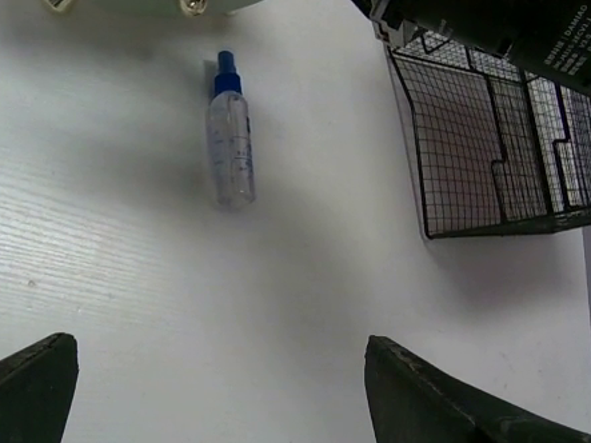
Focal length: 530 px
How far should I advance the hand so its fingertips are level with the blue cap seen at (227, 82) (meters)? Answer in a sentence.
The gripper's remaining advance to be level with the blue cap seen at (227, 82) is 0.321 m.

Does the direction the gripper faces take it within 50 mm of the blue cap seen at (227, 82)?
no

